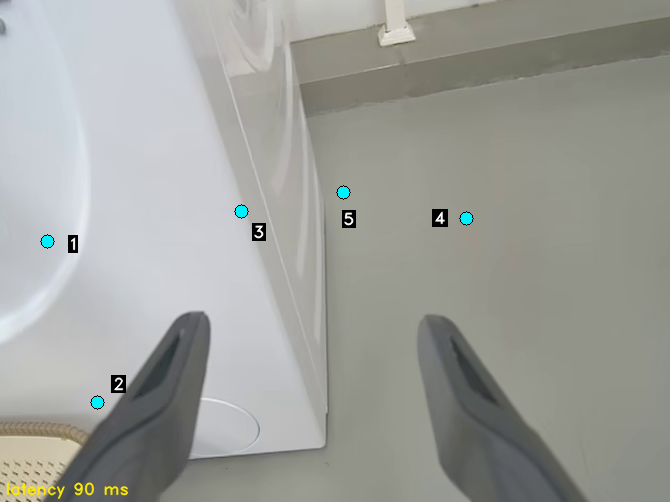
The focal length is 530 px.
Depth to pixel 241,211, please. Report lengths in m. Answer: The picture puts pixel 241,211 at a depth of 0.308 m.
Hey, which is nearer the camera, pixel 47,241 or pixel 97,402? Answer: Checking pixel 47,241 against pixel 97,402, the one with less depth is pixel 47,241.
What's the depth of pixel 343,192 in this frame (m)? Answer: Pixel 343,192 sits 0.832 m from the camera.
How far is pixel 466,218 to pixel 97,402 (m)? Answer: As the crow flies, pixel 466,218 to pixel 97,402 is 0.517 m.
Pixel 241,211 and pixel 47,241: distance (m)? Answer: The Euclidean distance from pixel 241,211 to pixel 47,241 measures 0.138 m.
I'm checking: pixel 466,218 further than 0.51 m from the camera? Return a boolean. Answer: true
